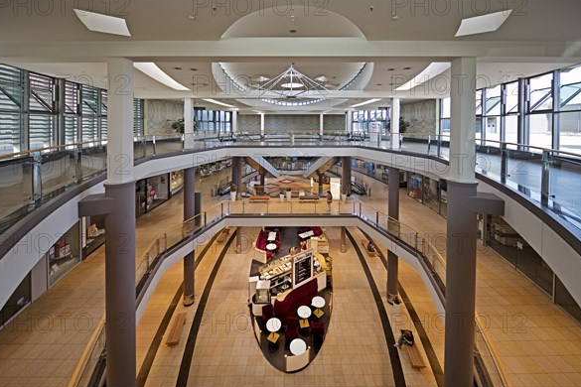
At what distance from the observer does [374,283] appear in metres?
13.4

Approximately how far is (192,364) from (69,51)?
279 inches

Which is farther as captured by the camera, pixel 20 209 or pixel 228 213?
pixel 228 213

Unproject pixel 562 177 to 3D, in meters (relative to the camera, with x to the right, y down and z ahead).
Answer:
(3.15, -0.19, 4.29)

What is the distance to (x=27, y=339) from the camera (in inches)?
303

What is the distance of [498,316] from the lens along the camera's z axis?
882cm

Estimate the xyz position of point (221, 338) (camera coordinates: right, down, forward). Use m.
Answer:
(-1.86, 3.94, 10.04)

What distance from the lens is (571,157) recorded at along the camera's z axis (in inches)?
164

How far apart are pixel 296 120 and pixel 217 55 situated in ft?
97.0

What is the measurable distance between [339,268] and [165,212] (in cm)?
902

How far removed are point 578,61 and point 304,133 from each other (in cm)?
1107

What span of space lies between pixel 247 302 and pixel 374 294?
14.1 ft

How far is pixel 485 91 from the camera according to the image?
1380 centimetres

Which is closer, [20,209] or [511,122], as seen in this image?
[20,209]

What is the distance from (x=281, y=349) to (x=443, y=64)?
853 cm

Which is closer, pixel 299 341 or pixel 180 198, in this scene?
pixel 299 341

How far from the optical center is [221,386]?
808 cm

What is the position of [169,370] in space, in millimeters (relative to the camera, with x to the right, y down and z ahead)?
(-2810, 4108, 8596)

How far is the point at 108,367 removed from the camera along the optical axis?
6.23 m

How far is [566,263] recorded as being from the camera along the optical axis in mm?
3934

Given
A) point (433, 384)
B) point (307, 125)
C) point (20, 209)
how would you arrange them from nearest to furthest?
point (20, 209) → point (433, 384) → point (307, 125)

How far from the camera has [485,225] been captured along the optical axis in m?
13.9

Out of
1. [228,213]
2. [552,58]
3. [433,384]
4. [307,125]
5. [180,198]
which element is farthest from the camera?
[307,125]
